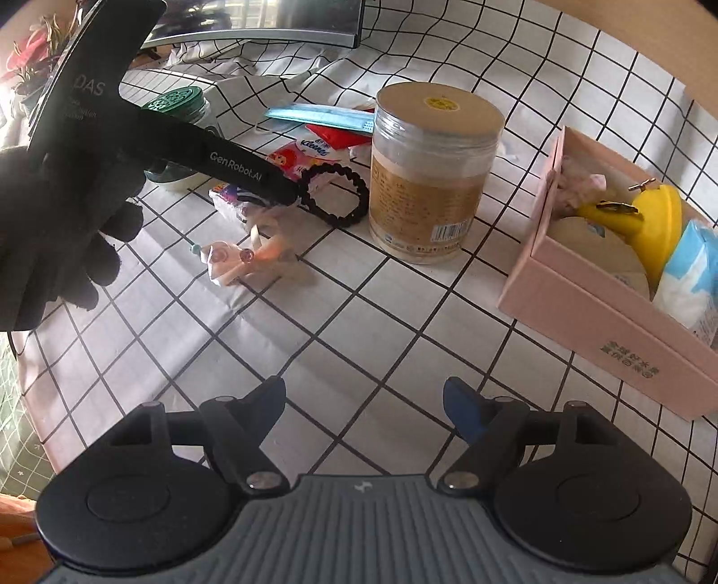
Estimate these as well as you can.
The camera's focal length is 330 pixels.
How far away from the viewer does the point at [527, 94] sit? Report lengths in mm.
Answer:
Somewhere near 279 millimetres.
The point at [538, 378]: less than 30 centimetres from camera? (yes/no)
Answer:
yes
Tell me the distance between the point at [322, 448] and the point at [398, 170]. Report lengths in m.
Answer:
About 0.153 metres.
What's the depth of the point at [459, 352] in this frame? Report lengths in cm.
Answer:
About 19.5 centimetres from the camera.
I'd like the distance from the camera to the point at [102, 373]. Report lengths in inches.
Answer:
The point at [102, 373] sits about 6.7 inches away.
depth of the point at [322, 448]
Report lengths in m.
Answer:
0.161 metres from the camera.
